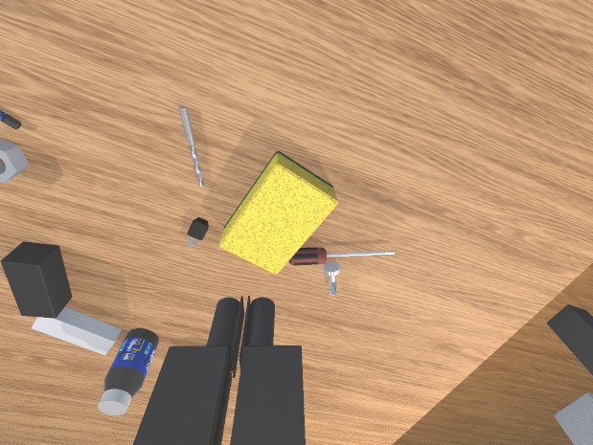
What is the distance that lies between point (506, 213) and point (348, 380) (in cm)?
33.2

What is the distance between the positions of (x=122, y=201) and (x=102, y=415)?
422 millimetres

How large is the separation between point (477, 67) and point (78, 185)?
1.228 ft

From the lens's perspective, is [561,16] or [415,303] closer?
[561,16]

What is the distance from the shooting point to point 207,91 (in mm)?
265

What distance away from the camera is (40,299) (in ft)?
1.096

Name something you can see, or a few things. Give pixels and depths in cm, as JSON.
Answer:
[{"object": "block", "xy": [37, 279], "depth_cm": 32.0}, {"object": "bottle", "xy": [128, 370], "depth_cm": 36.7}, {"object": "nut", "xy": [9, 156], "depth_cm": 27.2}, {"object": "sponge", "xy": [278, 213], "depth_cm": 29.2}, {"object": "plug", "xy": [196, 232], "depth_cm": 32.4}, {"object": "screwdriver", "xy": [321, 255], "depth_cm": 34.2}]

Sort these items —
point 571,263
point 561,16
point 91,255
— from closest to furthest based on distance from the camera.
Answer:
1. point 561,16
2. point 91,255
3. point 571,263

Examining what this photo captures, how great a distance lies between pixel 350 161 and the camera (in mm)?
304

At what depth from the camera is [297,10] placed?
238mm

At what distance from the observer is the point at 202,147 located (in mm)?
291

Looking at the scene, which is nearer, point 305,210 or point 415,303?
point 305,210

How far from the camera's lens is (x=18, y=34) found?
23.8cm

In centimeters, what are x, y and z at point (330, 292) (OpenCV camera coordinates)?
(4.1, 8.3, 37.8)

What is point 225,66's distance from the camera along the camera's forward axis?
0.839ft

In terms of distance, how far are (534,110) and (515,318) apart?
0.945 ft

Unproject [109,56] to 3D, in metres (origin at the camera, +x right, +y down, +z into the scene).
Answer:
(-0.147, -0.130, 0.249)

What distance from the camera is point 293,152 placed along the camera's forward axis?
0.974 feet
